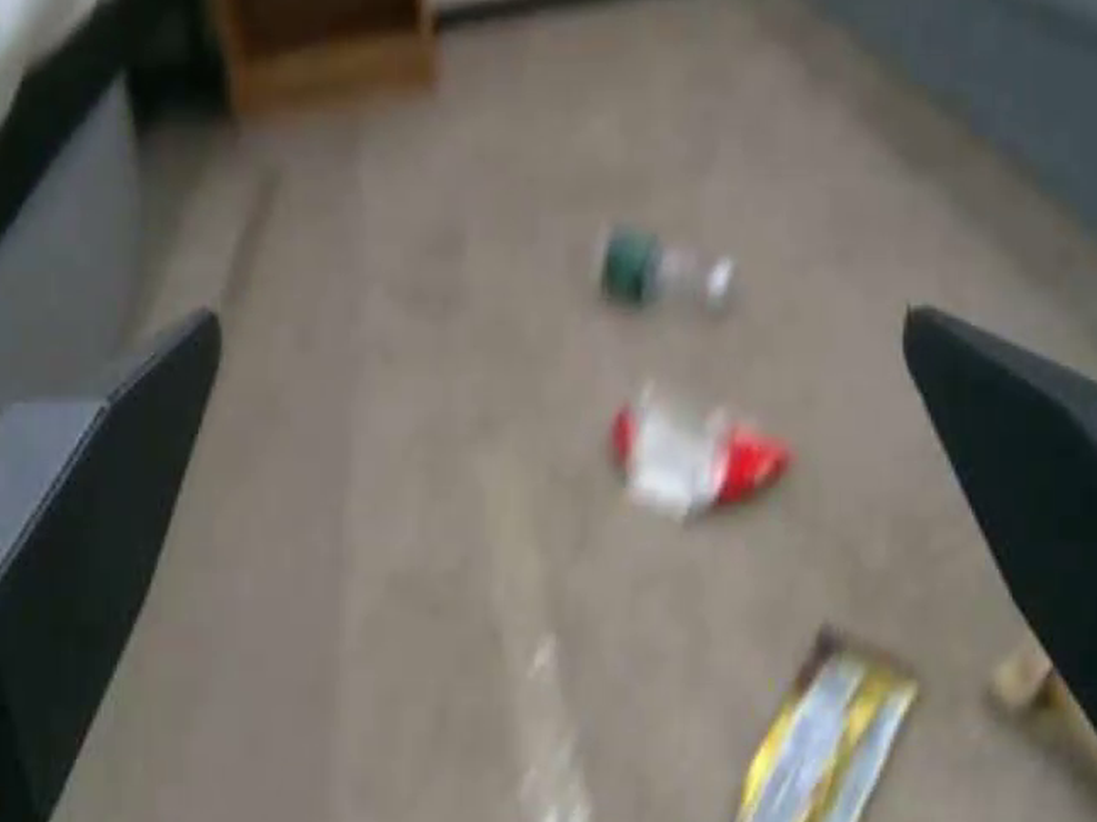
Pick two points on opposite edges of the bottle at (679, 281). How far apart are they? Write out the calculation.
Real size ≈ 14.9 cm
Edge pixels: (603, 259), (730, 296)
Size in the image = √((730 - 603)² + (296 - 259)²) = 132 px
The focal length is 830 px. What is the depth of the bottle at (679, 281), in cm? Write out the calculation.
Depth = focal length × real size / size in the image = 830 × 14.9 / 132 = 93.7 cm
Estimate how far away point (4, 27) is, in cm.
78.8
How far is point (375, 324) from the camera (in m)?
1.046
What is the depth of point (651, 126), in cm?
138.3
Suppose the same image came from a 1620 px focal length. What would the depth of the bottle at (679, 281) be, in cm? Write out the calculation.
Depth = focal length × real size / size in the image = 1620 × 14.9 / 132 = 182.9 cm
